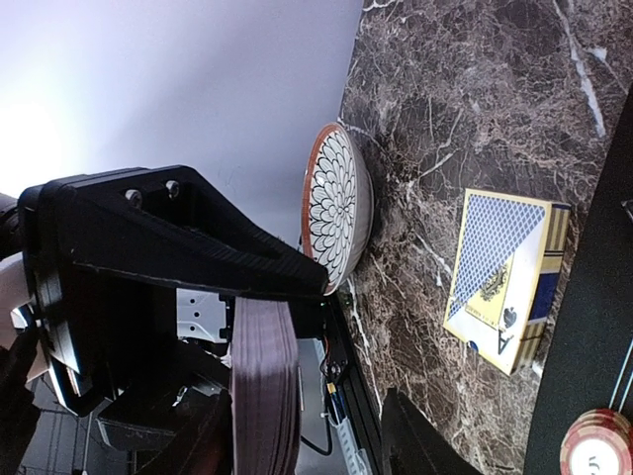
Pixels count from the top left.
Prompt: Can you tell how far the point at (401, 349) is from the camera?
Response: 289 mm

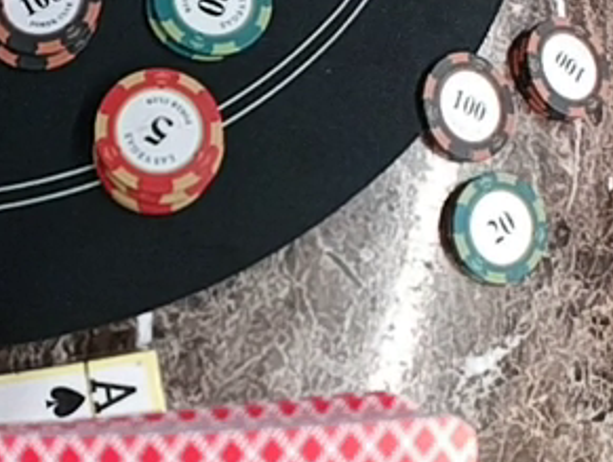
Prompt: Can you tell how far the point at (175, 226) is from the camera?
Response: 231 mm

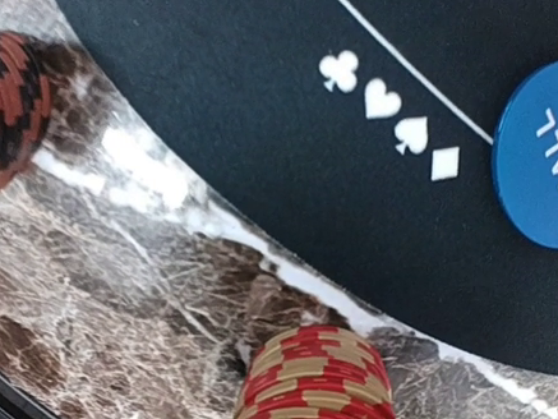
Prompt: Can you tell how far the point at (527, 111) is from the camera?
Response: 89 mm

